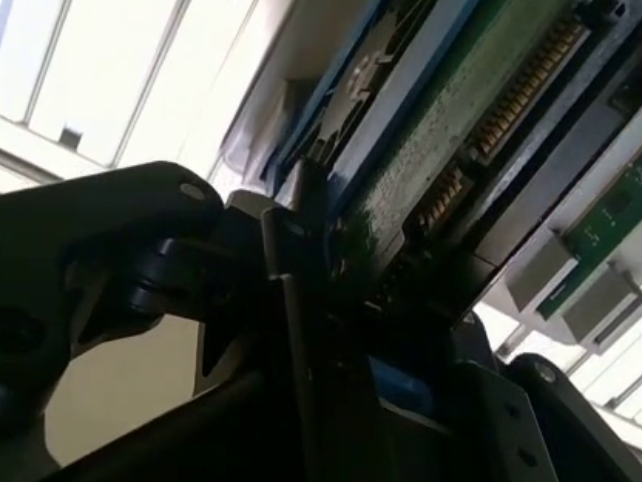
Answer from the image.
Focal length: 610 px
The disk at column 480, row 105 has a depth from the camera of 0.108m.
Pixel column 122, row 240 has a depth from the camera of 0.094m.
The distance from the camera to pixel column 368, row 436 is 0.077m.
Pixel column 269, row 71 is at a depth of 0.252m.
